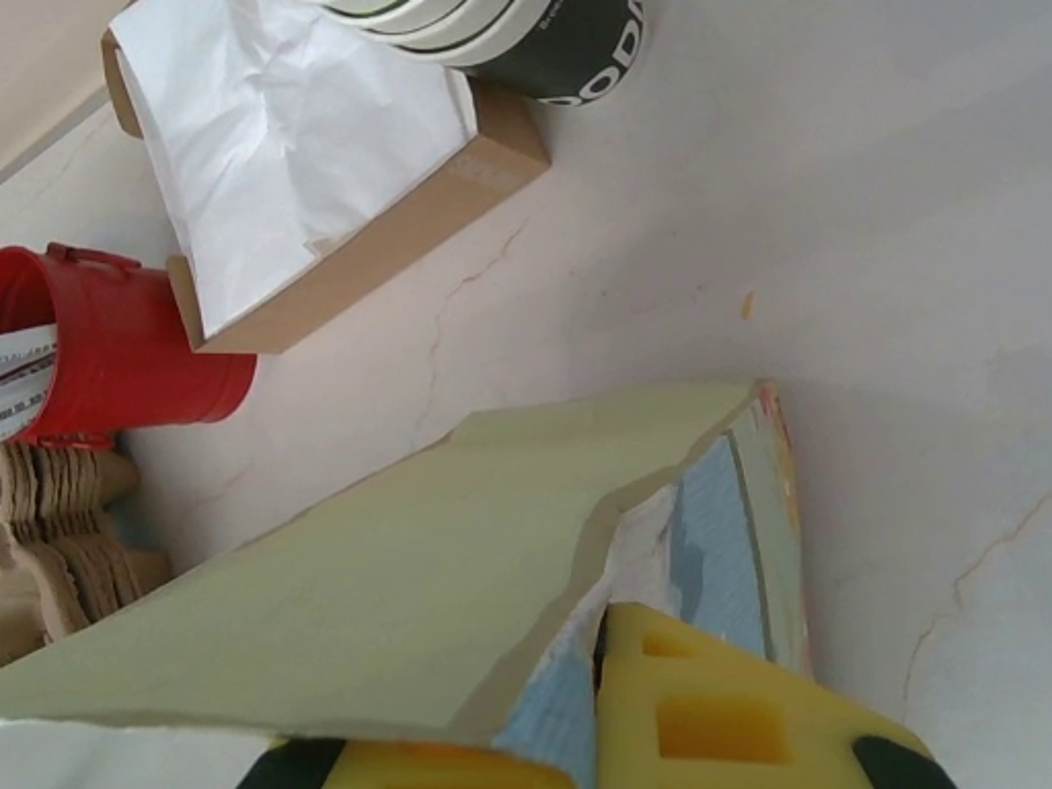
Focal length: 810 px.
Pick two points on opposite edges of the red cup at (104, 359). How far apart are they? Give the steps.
Actual size: about 11.0 cm
Edge pixels: (88, 449), (123, 257)
Size in the image = sqrt((123 - 88)^2 + (449 - 257)^2) = 195 px
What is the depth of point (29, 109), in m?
0.590
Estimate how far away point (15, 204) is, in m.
0.616
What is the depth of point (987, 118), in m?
0.297
